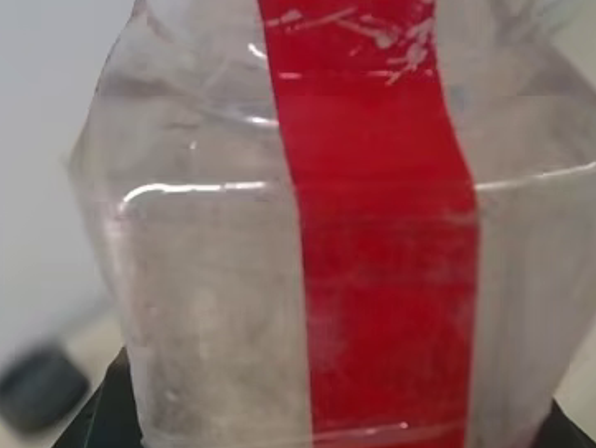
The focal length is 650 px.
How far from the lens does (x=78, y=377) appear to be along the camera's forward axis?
41.3 cm

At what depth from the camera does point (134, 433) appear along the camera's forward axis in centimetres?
6.4

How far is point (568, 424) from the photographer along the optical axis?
0.071 metres

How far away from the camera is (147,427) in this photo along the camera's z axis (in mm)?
63

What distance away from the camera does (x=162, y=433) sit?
2.45 inches

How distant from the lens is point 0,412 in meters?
0.399

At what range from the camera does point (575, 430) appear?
0.070m
